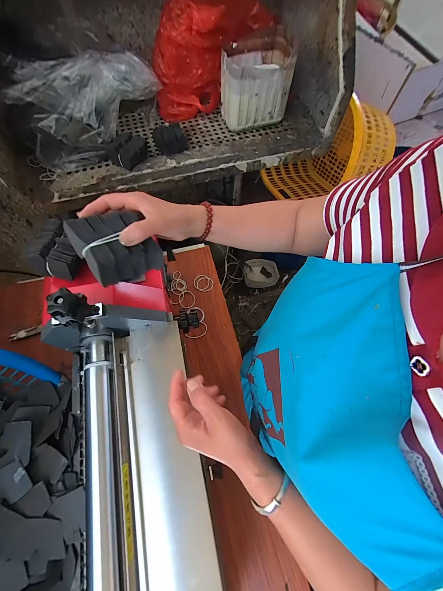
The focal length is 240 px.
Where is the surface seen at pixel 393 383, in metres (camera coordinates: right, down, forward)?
(0.117, 0.060, 0.167)

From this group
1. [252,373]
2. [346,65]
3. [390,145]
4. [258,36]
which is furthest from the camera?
[390,145]

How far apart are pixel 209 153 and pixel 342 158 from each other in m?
0.74

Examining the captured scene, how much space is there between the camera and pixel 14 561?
34.7 centimetres

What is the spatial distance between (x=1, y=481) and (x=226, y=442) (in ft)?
1.29

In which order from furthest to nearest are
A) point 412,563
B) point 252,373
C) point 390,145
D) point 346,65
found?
point 390,145 > point 346,65 > point 252,373 > point 412,563

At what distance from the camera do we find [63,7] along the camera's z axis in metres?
0.71

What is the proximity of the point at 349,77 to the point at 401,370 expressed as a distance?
0.80m

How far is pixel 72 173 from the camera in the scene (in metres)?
0.74

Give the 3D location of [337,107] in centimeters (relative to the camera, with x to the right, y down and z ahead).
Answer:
(31.9, -51.8, 67.8)

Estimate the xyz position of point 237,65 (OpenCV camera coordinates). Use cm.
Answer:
(4.3, -62.4, 66.5)

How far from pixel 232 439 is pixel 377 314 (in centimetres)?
19.5

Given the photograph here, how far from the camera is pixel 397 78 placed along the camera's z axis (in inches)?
34.68

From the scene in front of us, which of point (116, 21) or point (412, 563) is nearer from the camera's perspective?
point (412, 563)

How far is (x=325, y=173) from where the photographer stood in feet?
4.04

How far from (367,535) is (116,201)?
40.7 centimetres

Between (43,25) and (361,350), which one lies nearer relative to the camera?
(361,350)

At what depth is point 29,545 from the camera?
1.157 feet

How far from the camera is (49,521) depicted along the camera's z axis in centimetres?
36.0

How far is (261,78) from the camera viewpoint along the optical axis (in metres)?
0.66

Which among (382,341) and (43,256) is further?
(43,256)

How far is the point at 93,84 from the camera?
64.7 cm

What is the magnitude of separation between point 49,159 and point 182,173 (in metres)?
0.38
